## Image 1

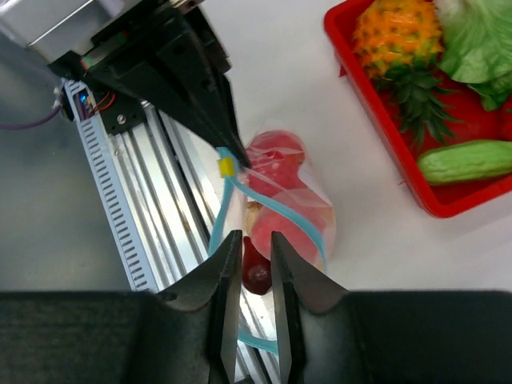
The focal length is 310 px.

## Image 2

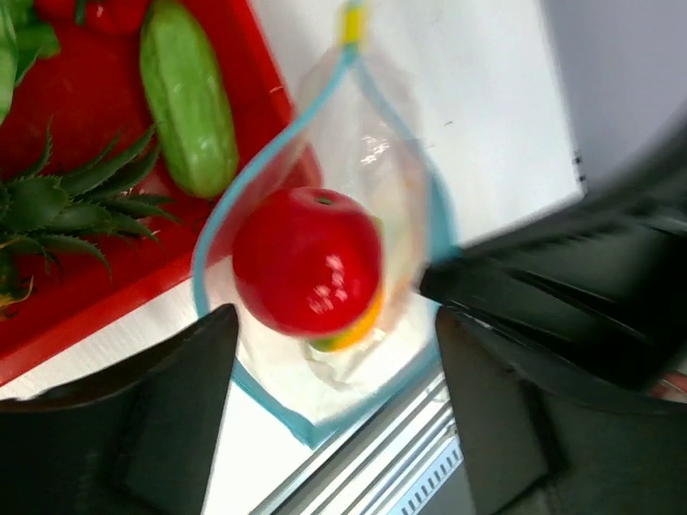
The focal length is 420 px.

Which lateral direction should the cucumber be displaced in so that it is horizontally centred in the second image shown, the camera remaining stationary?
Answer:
Right
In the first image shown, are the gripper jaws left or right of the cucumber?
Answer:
Left
